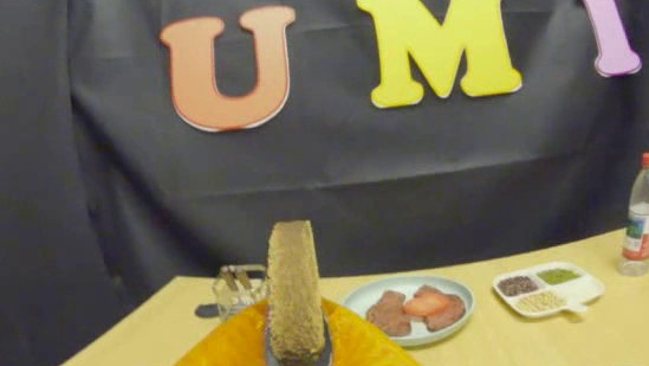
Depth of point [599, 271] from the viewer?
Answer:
Roughly 51.4 cm from the viewpoint.
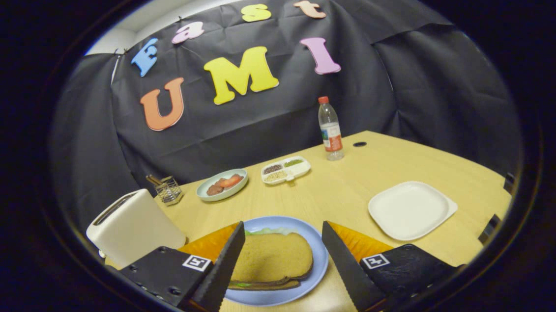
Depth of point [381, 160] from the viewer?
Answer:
Roughly 39.4 cm from the viewpoint.
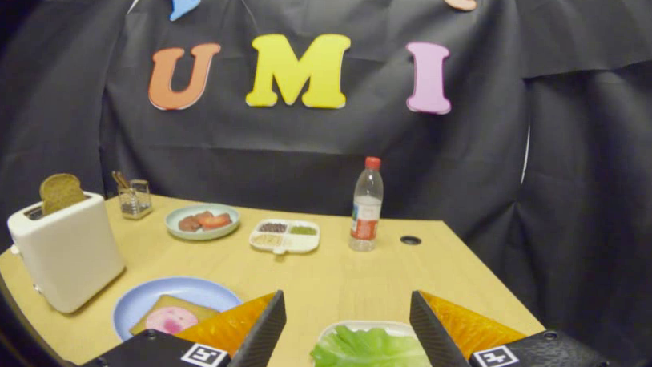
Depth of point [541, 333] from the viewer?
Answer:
Roughly 5.4 cm from the viewpoint.
